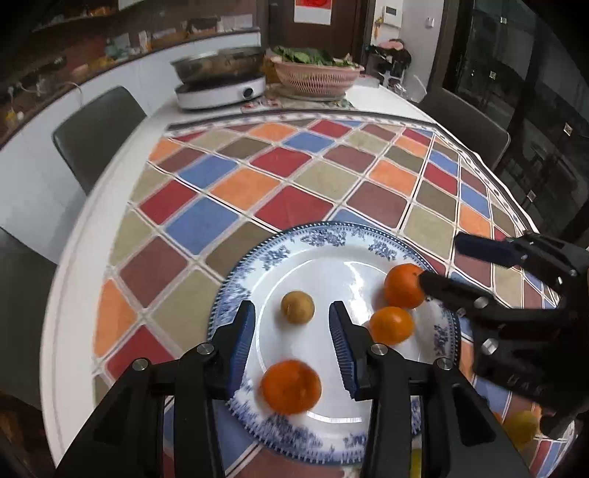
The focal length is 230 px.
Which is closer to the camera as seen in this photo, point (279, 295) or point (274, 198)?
point (279, 295)

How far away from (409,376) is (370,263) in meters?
0.148

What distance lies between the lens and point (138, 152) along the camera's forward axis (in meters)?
0.347

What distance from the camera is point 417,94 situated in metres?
1.311

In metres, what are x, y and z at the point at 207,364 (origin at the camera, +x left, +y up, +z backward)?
(0.031, -0.043, -0.072)

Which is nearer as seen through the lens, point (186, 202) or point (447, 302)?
point (447, 302)

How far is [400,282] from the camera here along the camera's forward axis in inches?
6.57

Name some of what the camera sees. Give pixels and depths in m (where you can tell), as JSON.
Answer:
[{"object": "blue-and-white plate", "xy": [331, 239], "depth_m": 0.217}, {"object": "steel pan", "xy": [219, 66], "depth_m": 0.365}, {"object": "yellow fruit", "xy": [520, 426]}, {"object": "small tan fruit", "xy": [297, 307], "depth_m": 0.164}]

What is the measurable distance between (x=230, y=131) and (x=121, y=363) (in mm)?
401

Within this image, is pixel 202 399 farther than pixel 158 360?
No

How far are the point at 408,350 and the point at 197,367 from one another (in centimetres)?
16.8

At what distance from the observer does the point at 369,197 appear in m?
0.271

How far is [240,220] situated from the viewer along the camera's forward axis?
24.3cm

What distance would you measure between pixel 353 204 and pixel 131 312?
0.892 ft

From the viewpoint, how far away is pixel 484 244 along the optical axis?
4.66 inches

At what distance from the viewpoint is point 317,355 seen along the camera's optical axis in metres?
0.161

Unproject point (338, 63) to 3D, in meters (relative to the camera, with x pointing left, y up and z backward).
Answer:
(-0.133, 0.530, -0.469)

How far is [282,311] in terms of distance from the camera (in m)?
0.179
